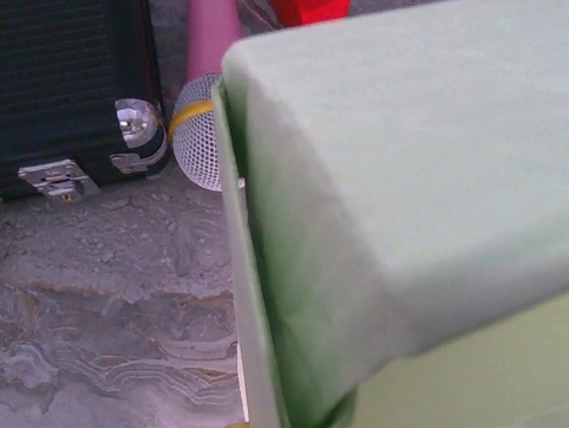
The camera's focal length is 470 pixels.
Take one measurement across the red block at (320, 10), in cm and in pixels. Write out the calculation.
Actual size ≈ 4.2 cm
Edges: (275, 10), (348, 10)
Apparent size = 348 − 275 = 73 px
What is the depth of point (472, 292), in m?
0.04
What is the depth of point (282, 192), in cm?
6.0
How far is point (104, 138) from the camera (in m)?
0.20
